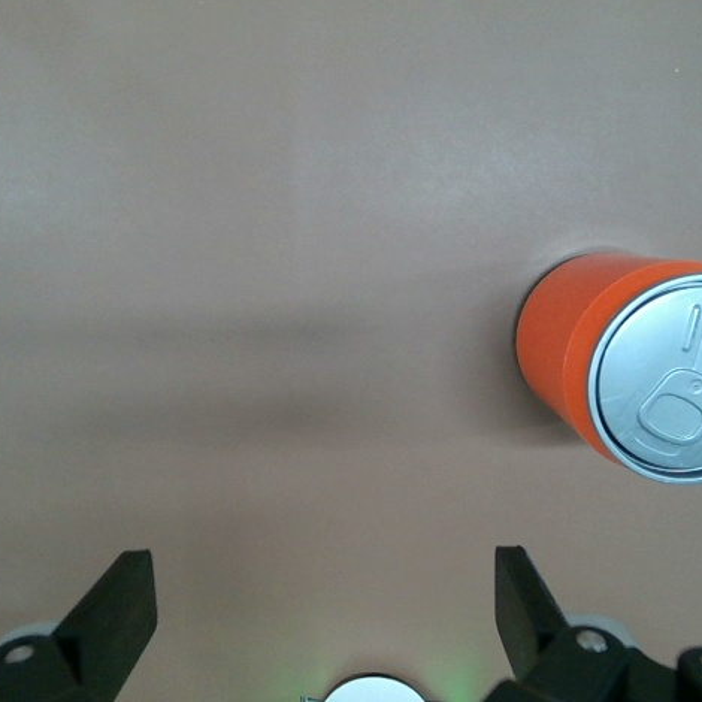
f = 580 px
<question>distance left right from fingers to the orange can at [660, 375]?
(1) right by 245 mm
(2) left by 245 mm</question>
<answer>1</answer>
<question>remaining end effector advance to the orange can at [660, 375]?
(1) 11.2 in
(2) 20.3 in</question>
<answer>1</answer>
